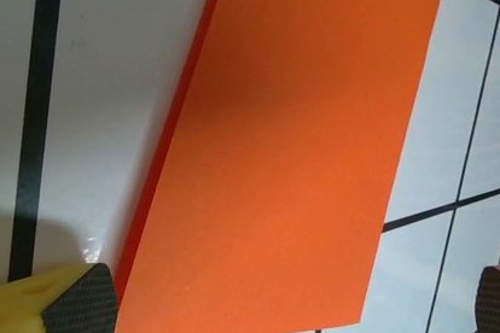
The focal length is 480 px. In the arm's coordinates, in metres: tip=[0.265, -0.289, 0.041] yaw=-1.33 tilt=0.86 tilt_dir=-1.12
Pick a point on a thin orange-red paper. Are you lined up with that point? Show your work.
Thin orange-red paper: pixel (265, 206)
Going straight down, the gripper lands at: (199, 231)
Error right in the picture ≈ 0.022 m
Error up in the picture ≈ -0.002 m
Picture right, in the arm's axes = (cos(yaw), sin(yaw)) = (cos(-1.33), sin(-1.33)) = (0.238, -0.971)
Picture up, in the arm's axes = (-sin(yaw), cos(yaw)) = (0.971, 0.238)
Move = error right · picture right + error up · picture up = 0.022 · (0.238, -0.971) + (-0.002) · (0.971, 0.238) = (0.003, -0.022) m
New position = tip + move = (0.265, -0.289) + (0.003, -0.022) = (0.268, -0.311) m
Distance to move = √(0.003² + (-0.022)²) = 0.022 m
Lined up (within 0.02 m)? 0.022 ≥ 0.02, so no
